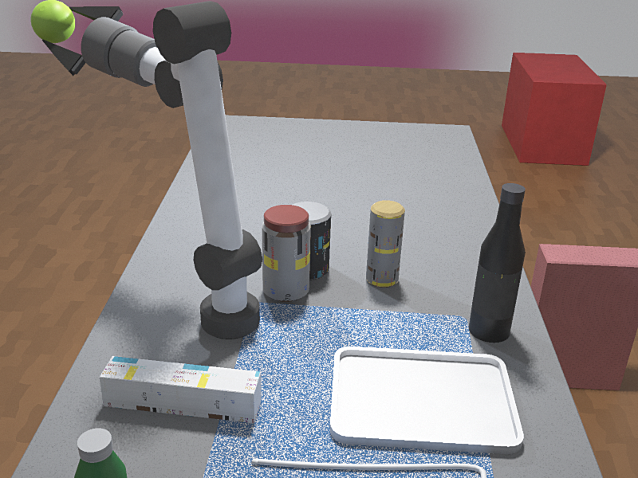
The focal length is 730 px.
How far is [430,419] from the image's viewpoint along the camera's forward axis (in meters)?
0.896

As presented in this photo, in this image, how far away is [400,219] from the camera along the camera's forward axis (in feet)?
3.633

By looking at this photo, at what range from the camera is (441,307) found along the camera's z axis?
3.672 ft

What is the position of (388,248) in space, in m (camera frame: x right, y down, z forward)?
(0.108, 0.015, 1.124)

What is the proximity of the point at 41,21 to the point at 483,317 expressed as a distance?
78.8 cm

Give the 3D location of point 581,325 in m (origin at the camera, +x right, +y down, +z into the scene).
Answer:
(0.754, 0.248, 2.083)

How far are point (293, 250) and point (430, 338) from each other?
0.236m

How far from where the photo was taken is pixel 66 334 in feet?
7.763

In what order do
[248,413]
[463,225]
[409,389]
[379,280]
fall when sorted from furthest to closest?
[463,225], [379,280], [409,389], [248,413]

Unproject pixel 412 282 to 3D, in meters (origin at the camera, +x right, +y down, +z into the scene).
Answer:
(0.152, 0.071, 1.179)

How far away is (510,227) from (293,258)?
31.6 cm

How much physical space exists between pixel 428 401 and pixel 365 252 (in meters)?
0.386

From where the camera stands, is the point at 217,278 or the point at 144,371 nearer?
the point at 144,371

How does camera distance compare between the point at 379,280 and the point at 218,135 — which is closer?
the point at 218,135

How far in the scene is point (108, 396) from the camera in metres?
0.896

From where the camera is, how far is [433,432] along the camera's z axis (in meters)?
0.877

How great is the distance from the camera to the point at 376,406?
0.914 metres

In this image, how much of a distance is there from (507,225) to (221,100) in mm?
409

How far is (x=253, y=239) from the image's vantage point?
1011 millimetres

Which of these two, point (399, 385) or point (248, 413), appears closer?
point (248, 413)

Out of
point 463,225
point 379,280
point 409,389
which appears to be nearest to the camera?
point 409,389

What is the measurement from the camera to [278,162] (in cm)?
159.6

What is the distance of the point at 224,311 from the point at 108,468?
1.263 ft
